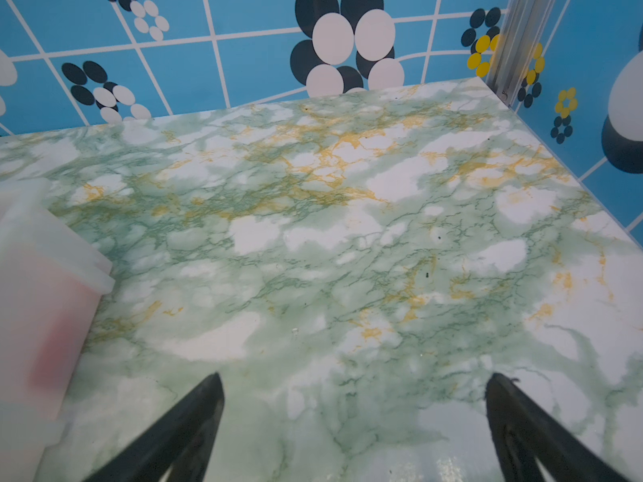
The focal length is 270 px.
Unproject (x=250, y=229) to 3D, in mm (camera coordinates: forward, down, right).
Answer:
(248, -10, -61)

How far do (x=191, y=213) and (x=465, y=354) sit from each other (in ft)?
0.833

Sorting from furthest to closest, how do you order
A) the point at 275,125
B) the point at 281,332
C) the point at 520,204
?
1. the point at 275,125
2. the point at 520,204
3. the point at 281,332

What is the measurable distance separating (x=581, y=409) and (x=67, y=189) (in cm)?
46.8

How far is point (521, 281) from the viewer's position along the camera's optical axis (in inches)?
7.18

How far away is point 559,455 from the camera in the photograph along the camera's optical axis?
0.057 metres

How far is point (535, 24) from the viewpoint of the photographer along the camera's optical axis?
1.018 ft

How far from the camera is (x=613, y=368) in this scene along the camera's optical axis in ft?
0.469

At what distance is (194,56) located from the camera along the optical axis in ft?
1.211

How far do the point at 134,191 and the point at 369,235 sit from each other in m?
0.246

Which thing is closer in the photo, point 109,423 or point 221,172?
point 109,423

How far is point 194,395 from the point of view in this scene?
0.273 ft

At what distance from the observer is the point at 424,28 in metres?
0.342

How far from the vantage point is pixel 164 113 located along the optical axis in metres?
0.420

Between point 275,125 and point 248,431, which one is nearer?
point 248,431

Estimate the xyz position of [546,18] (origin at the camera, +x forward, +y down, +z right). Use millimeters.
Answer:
(301, -263, 282)

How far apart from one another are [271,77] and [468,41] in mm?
279

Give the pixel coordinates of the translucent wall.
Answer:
(9, 292)
